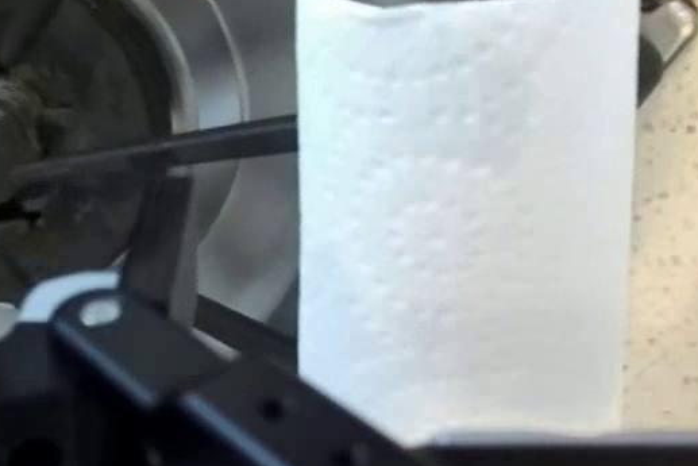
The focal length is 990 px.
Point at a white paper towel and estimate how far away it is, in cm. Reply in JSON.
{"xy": [463, 95], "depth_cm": 19.6}
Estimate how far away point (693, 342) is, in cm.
31.0
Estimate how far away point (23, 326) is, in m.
0.121
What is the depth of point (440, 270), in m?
0.215
